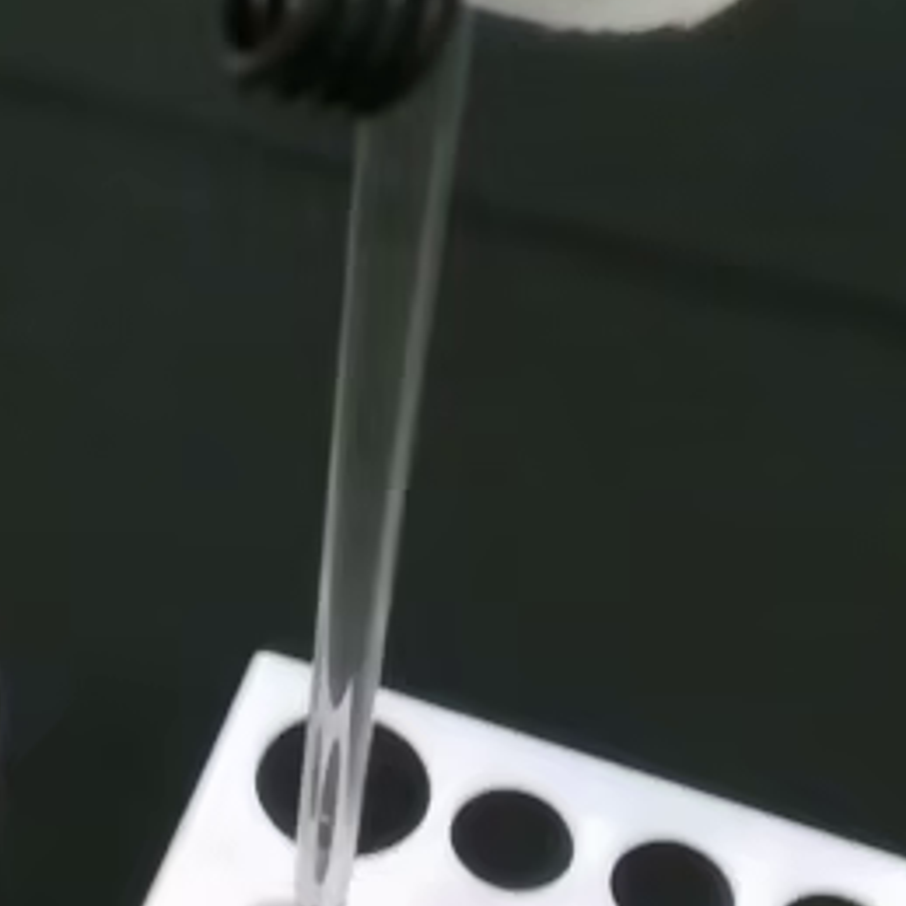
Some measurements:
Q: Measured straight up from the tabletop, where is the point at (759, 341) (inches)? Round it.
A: Approximately 0in.
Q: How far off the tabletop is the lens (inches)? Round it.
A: Approximately 16in.
